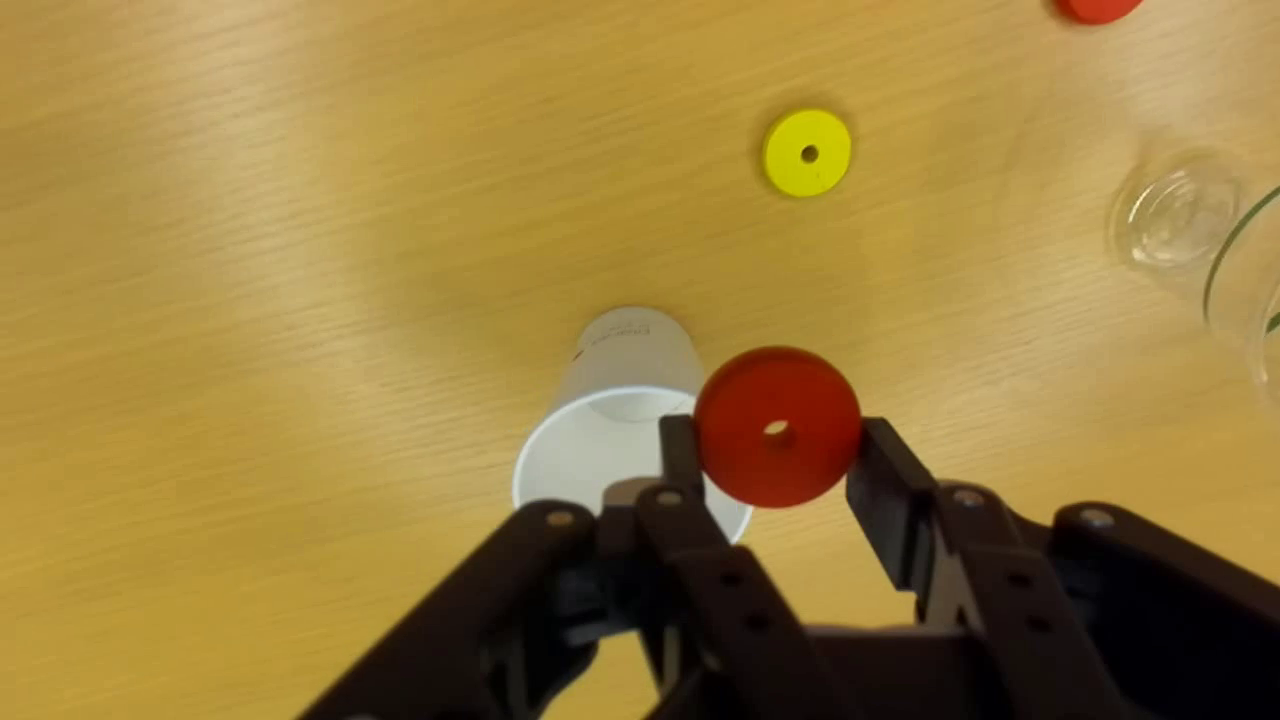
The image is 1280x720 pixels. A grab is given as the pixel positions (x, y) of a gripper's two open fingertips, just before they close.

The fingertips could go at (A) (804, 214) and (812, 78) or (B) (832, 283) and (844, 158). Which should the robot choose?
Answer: A

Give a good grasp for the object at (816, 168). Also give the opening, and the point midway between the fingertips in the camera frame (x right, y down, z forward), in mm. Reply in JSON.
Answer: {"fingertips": [[754, 199], [852, 96]], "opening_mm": 57, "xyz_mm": [68, -92, 313]}

